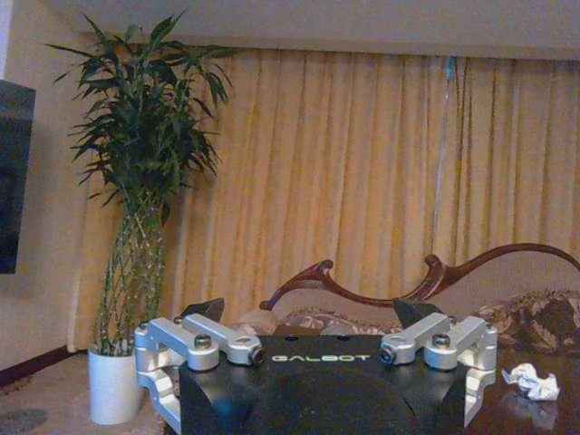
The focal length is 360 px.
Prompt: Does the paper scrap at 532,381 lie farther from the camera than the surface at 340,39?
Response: no

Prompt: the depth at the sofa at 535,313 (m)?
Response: 1.56 m

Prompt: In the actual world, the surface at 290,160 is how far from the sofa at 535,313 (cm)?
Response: 166 cm

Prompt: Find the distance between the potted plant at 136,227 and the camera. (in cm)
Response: 186 cm

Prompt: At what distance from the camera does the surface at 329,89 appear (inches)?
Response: 99 in

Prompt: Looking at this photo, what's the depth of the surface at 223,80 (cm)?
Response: 258 cm

